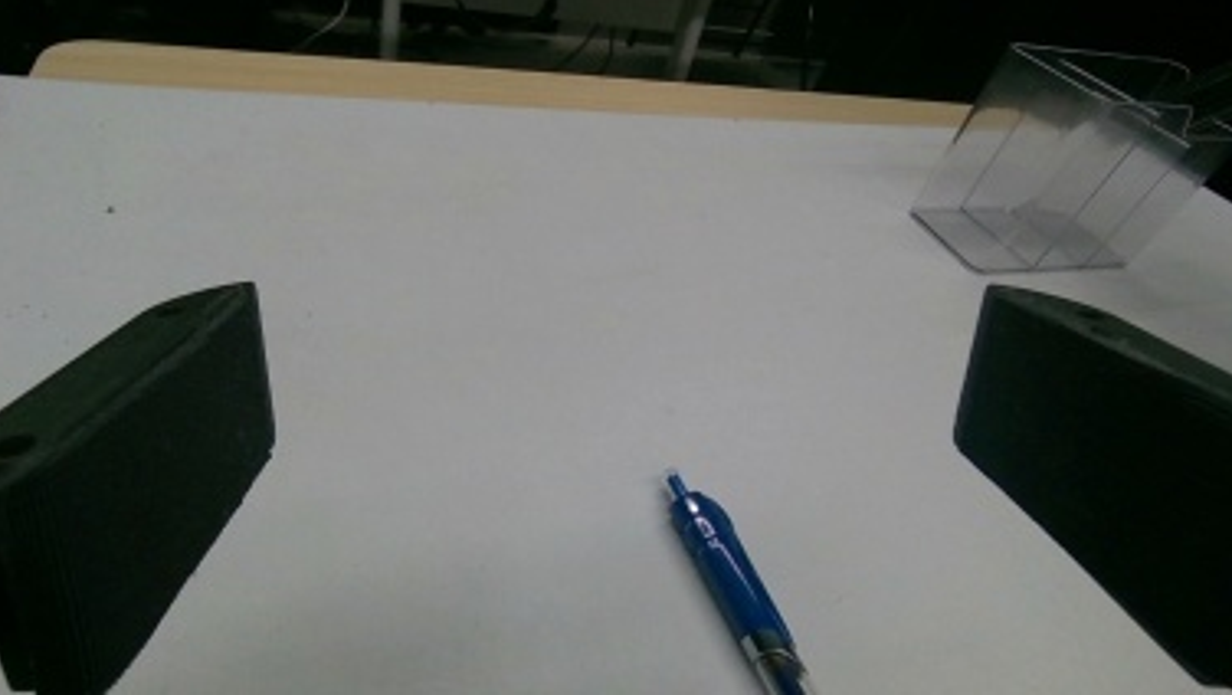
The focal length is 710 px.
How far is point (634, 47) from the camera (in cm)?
202.5
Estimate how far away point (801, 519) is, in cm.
23.0
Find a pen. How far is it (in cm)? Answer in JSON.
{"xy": [732, 575], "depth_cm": 20.1}
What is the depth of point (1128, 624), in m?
0.226
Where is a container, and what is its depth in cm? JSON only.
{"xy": [1069, 175], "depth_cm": 34.6}
